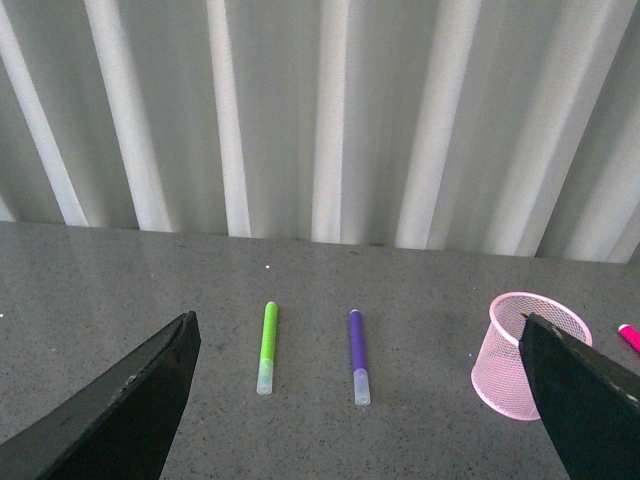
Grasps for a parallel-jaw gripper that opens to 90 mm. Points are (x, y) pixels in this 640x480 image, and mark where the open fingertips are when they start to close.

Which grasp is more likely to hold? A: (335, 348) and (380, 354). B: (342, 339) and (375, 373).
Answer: A

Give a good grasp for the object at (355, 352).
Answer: [[342, 352], [373, 353]]

